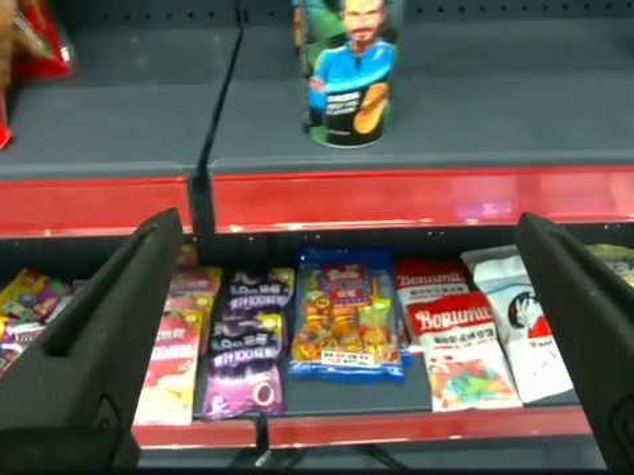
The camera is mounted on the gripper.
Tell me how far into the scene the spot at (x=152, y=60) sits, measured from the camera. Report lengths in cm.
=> 44.1 cm
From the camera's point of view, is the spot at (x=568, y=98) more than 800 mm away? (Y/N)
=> N
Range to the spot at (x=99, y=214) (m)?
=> 0.301 m
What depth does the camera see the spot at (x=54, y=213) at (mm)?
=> 301 mm
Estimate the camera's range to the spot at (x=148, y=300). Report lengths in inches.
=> 4.0 in
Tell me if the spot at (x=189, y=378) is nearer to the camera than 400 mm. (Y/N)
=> N
